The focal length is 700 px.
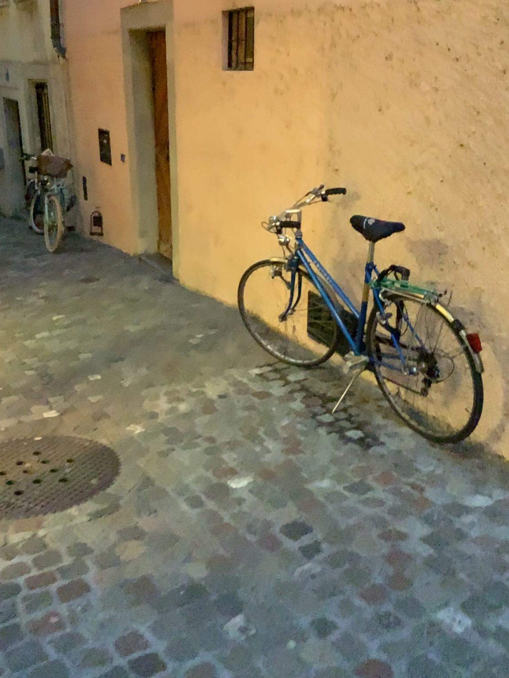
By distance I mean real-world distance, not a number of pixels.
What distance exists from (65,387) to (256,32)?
241 centimetres

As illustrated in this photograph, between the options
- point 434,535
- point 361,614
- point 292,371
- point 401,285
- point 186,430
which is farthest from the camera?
point 292,371

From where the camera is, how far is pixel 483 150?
268 centimetres

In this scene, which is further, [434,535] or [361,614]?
[434,535]

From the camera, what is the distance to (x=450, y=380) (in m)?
3.03

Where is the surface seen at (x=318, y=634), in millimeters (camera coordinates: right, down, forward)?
(173, 793, 1904)

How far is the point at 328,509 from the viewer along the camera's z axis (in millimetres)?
2538

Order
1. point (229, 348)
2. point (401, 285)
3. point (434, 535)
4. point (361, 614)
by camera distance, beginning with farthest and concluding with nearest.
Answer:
point (229, 348) > point (401, 285) > point (434, 535) > point (361, 614)

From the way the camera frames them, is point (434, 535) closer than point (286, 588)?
No

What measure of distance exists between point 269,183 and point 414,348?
1.71 meters

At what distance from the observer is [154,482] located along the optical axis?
2744 mm

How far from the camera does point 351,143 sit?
3.49 metres

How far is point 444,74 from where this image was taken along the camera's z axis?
282cm

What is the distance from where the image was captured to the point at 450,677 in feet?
5.79

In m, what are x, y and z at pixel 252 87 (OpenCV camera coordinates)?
(-0.01, -1.58, 4.37)

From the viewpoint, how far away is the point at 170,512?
2522mm

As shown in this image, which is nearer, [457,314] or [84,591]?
[84,591]

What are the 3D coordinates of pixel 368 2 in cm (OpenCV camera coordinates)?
(53, -156, 322)

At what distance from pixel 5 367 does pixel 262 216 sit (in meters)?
1.81

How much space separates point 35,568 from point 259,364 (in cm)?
207

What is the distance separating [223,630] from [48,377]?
2.32 meters

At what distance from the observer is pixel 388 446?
3030 millimetres

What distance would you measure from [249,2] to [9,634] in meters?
3.79
